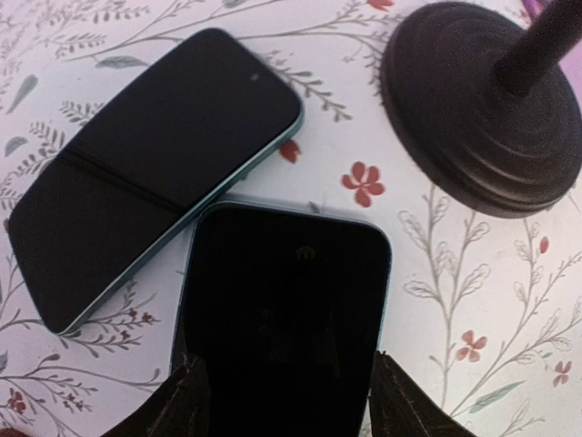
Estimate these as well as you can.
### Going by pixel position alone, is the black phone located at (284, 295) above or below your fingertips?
Above

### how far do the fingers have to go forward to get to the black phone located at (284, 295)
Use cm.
Around 1.7 centimetres

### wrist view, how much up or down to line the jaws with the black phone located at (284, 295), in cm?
2.0 centimetres up

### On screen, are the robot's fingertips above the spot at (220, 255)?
No

